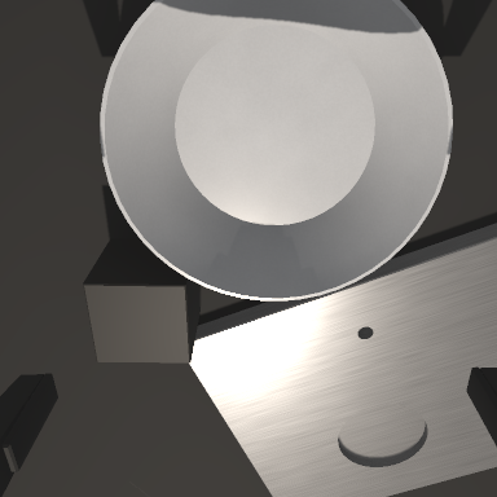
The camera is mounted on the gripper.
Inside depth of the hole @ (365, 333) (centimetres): 0.7 cm
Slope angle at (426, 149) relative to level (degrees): 58 deg
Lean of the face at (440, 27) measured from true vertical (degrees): 90 deg
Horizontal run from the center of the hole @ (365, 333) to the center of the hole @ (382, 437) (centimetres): 6.7 cm
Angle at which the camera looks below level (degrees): 62 deg
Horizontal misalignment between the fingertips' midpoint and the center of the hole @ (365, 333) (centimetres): 6.6 cm
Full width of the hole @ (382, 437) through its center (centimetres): 4.5 cm
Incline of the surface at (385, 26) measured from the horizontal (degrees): 57 deg
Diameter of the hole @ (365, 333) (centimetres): 0.7 cm
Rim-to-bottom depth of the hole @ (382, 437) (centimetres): 0.4 cm
